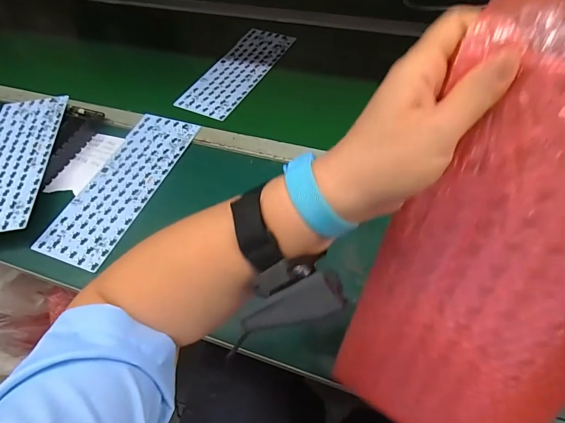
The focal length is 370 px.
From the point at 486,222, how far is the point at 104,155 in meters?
0.626

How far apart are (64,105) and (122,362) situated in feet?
2.071

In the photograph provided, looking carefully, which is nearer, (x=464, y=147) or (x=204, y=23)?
(x=464, y=147)

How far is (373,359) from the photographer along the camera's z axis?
0.331m

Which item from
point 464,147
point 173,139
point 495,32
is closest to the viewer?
point 495,32

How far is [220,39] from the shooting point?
4.165ft

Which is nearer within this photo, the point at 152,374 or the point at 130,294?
the point at 152,374

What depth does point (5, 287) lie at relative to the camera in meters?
0.862

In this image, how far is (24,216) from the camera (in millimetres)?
535

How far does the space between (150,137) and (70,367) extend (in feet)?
1.655

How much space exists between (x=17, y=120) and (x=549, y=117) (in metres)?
0.792

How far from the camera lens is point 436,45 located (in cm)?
20.6

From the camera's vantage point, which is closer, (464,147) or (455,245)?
(464,147)

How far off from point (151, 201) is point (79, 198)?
120 millimetres

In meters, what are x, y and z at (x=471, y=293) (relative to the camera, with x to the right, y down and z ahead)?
(0.128, 0.055, 0.247)

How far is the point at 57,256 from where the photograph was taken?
0.528 metres

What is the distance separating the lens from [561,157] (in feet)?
0.635

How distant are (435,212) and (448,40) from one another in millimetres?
106

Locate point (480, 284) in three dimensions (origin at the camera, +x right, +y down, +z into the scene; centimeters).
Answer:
(13.1, 4.9, 24.2)

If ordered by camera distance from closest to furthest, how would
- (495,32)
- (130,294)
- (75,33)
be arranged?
1. (495,32)
2. (130,294)
3. (75,33)

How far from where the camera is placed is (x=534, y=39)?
18.6cm

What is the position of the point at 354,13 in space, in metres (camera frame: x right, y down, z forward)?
(0.190, -0.520, 0.960)

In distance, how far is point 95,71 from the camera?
148.3 cm
